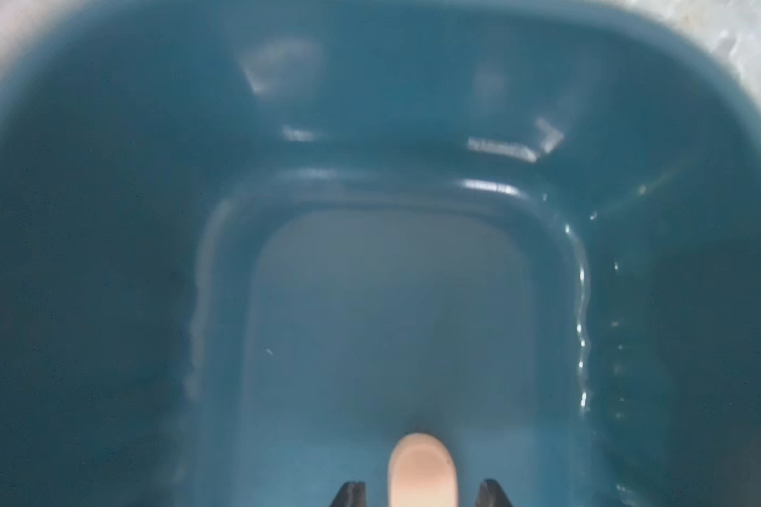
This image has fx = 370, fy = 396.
TCP-closest the dark teal storage box at (x=79, y=279) or the peach-pink fruit knife at (x=424, y=506):
the peach-pink fruit knife
